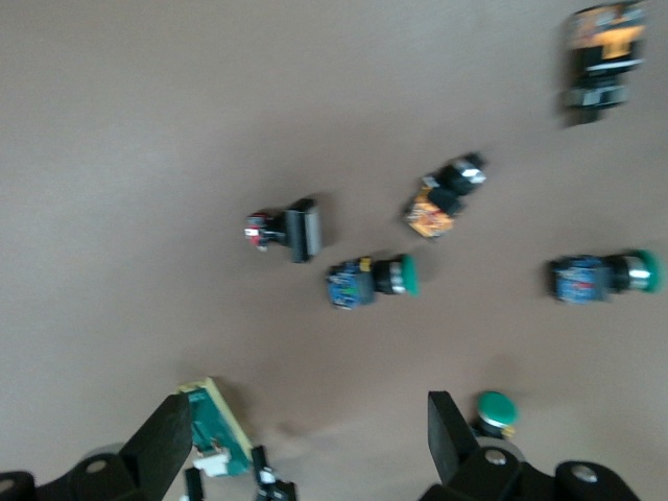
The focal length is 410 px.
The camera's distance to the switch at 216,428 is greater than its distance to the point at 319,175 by 3.4 inches.
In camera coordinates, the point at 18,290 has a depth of 16.8 inches.
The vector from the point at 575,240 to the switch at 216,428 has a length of 16.1 inches.
